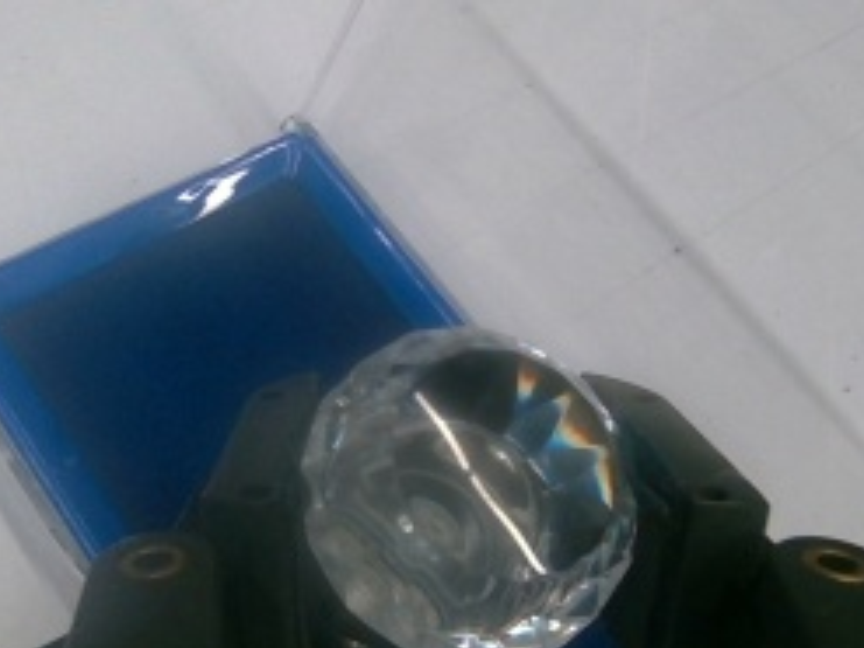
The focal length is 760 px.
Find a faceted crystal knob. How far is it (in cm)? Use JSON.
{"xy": [473, 502], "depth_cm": 8.2}
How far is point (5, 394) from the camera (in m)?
0.131
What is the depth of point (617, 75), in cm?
21.3
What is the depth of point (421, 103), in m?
0.195
